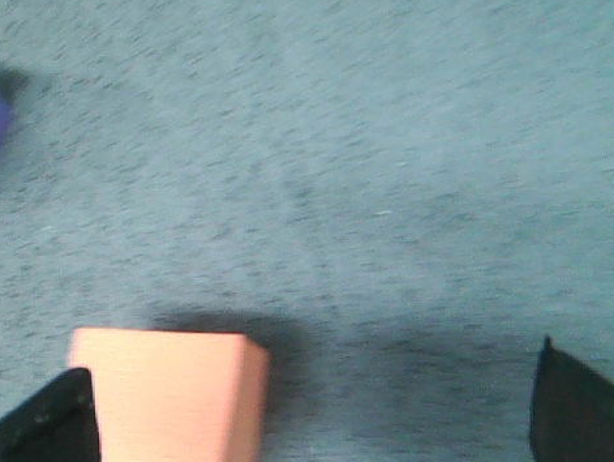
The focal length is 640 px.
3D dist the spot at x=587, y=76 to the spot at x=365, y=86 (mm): 107
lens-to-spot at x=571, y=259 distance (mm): 287
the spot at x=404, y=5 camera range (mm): 333
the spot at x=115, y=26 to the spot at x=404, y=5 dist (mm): 152
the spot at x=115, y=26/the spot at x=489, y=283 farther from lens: spot at x=115, y=26
